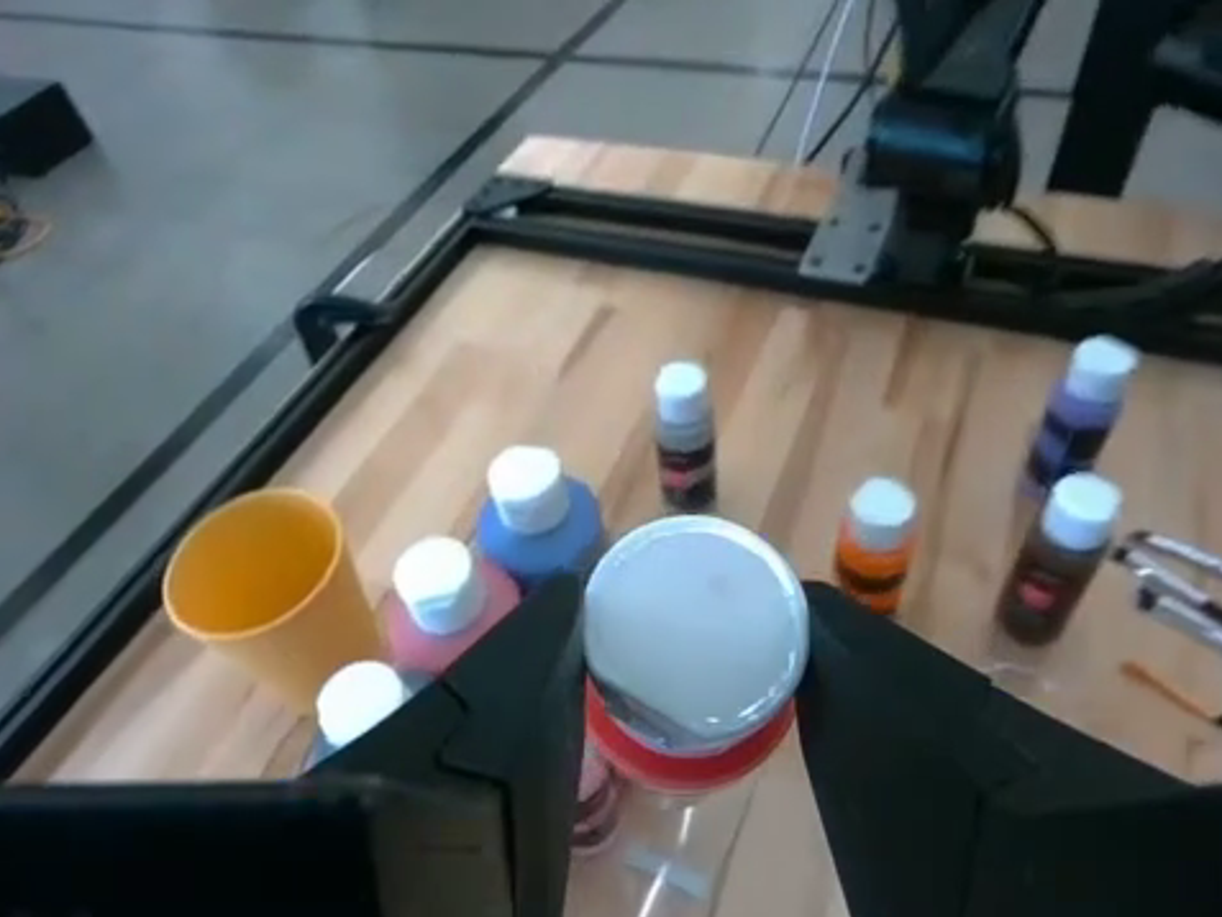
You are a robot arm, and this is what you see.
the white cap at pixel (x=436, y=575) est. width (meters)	0.026
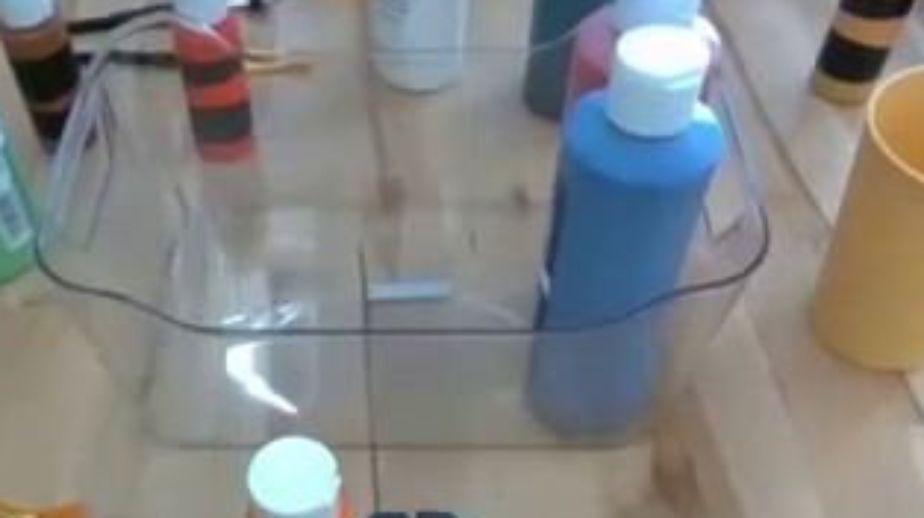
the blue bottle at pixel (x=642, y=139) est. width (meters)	0.045
